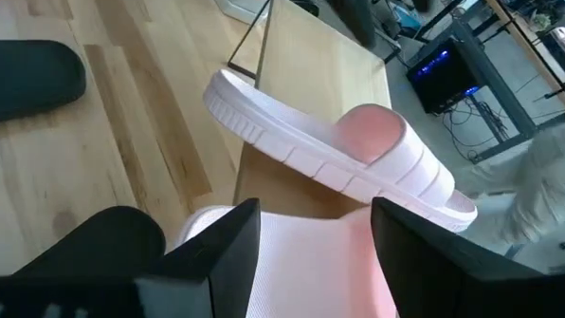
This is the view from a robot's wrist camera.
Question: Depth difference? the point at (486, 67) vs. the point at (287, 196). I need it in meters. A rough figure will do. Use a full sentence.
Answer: Relative to the point at (287, 196), the point at (486, 67) is further back by 2.25 meters.

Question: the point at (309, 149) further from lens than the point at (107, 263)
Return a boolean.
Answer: False

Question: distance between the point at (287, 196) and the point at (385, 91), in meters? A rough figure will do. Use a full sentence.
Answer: The distance separating the point at (287, 196) and the point at (385, 91) is roughly 0.27 meters.

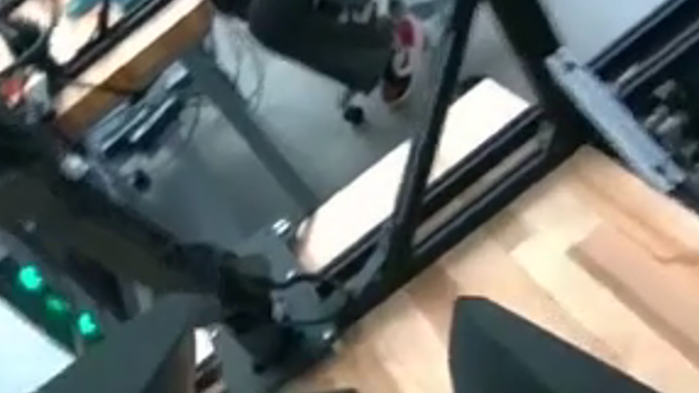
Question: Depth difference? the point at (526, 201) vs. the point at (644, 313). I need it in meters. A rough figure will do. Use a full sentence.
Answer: Relative to the point at (644, 313), the point at (526, 201) is further back by 0.15 meters.

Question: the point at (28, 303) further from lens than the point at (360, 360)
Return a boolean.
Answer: True

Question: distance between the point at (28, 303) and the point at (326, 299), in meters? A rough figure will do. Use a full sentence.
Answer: The distance separating the point at (28, 303) and the point at (326, 299) is roughly 1.73 meters.

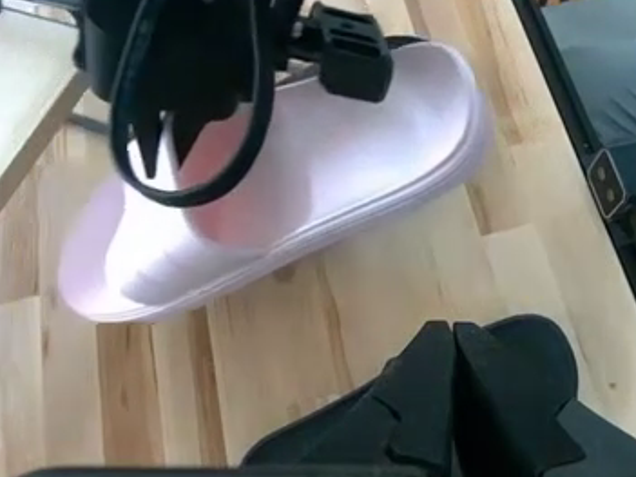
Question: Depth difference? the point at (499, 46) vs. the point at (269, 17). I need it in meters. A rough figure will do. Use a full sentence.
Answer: Relative to the point at (269, 17), the point at (499, 46) is further back by 0.29 meters.

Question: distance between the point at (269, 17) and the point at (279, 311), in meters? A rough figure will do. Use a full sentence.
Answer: The distance separating the point at (269, 17) and the point at (279, 311) is roughly 0.27 meters.

